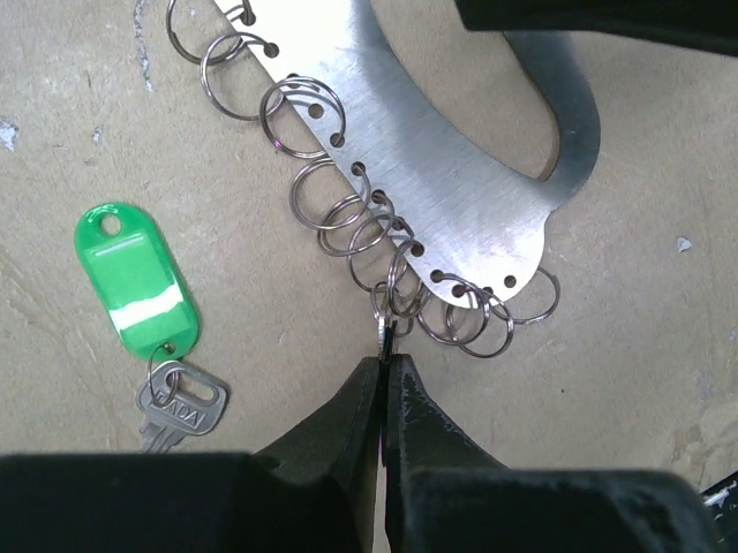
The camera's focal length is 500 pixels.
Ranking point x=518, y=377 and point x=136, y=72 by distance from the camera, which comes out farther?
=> Point x=518, y=377.
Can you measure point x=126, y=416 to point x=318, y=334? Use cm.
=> 6.4 centimeters.
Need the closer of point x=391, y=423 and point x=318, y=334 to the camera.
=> Point x=391, y=423.
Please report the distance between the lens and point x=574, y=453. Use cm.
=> 17.4 centimeters.
